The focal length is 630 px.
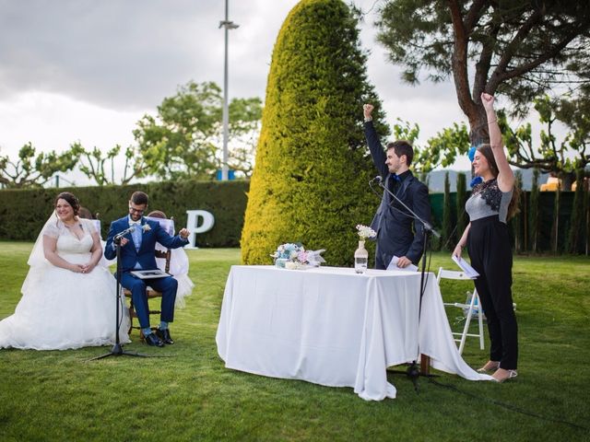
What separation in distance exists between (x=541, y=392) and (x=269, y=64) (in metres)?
6.21

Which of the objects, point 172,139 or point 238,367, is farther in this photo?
point 172,139

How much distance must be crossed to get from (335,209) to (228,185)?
12460 mm

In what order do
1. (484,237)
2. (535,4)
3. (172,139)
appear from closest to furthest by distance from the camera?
(484,237) → (535,4) → (172,139)

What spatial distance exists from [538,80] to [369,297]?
11.6 metres

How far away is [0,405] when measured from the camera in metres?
4.56

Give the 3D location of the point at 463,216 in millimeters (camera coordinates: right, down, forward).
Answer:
(4832, -119, 18172)

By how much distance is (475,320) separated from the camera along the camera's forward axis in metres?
9.61

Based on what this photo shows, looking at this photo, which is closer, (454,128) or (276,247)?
(276,247)

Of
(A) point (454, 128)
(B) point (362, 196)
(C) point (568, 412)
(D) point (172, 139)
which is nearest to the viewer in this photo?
(C) point (568, 412)

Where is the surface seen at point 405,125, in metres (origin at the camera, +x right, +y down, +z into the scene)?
(6.62, -5.74, 38.03)

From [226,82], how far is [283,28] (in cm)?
2079

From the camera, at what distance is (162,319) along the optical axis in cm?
706

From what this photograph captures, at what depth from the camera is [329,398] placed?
15.3 ft

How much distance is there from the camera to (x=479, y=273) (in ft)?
18.2

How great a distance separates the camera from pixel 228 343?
5543 mm

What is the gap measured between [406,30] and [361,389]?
419 inches

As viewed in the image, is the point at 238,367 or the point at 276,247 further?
the point at 276,247

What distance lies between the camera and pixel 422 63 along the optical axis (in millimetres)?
14500

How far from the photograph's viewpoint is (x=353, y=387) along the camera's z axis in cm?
488

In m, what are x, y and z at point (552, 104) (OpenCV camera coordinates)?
(6.55, -2.97, 16.09)

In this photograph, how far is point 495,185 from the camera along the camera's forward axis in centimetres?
545

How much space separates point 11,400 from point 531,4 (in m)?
11.2
